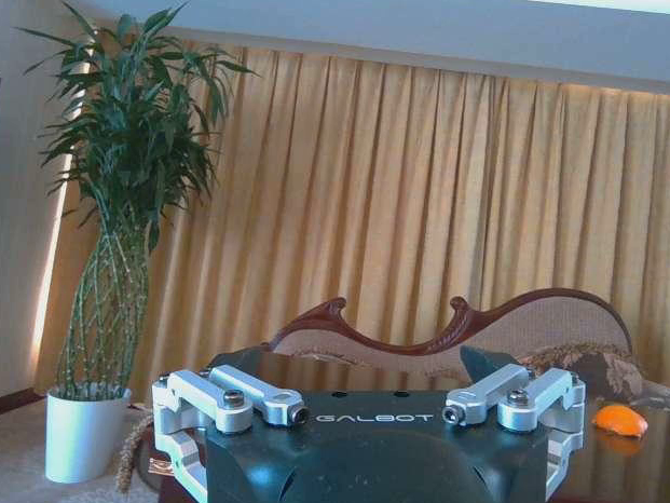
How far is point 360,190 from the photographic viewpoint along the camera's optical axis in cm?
258.1

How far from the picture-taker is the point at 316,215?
2.585 m

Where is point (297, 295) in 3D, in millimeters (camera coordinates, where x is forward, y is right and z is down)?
(2566, -228, 264)

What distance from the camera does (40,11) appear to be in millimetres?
2303

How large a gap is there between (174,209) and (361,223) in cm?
113.9

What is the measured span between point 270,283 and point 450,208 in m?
1.167

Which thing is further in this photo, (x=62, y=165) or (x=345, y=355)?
(x=62, y=165)

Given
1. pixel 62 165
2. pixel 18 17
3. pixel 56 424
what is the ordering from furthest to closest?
pixel 62 165 > pixel 18 17 > pixel 56 424

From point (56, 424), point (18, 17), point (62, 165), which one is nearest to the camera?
point (56, 424)

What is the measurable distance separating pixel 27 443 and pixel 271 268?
4.841 feet

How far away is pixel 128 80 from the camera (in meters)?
1.913

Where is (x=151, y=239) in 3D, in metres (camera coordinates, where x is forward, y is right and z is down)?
(2.072, -0.894, -0.060)

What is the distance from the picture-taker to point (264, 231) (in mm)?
2595

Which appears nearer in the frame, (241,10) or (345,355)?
(345,355)

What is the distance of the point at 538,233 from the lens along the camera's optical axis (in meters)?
2.538

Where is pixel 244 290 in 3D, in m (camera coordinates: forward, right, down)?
(2.581, -0.550, 0.239)

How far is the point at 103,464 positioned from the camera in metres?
1.845

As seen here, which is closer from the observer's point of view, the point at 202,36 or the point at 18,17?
the point at 18,17

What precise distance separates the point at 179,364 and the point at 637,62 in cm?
295.9

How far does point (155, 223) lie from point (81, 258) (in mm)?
840

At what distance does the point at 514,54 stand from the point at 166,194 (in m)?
1.912

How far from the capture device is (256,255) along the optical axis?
258.9cm

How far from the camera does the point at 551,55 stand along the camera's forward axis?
2183 mm
